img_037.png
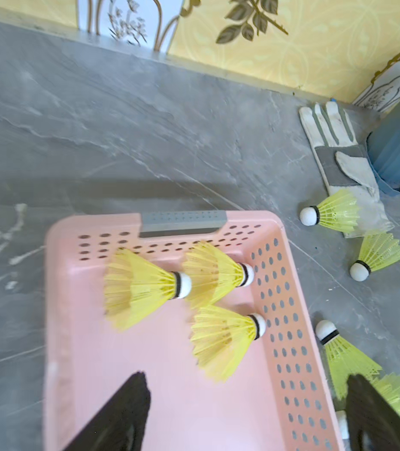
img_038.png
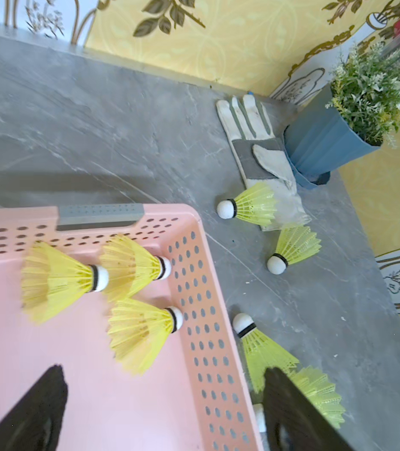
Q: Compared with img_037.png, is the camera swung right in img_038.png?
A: Yes.
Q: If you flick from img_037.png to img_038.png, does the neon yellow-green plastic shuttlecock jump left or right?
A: Left.
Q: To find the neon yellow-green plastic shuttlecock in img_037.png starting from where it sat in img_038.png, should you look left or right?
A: Right.
